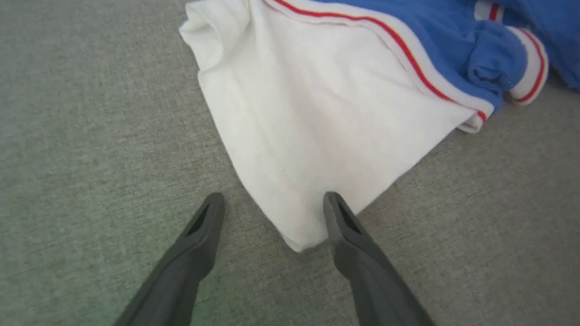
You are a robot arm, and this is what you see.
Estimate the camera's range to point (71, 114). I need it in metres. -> It's 0.112 metres away.
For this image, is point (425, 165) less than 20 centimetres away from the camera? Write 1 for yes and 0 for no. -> 1
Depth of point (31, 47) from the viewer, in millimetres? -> Roughly 125 millimetres.
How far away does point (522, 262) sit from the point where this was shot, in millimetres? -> Estimated at 124 millimetres.
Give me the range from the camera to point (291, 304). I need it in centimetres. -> Roughly 9.7 centimetres.
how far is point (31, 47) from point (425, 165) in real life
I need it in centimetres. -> About 21.4 centimetres, straight-line.
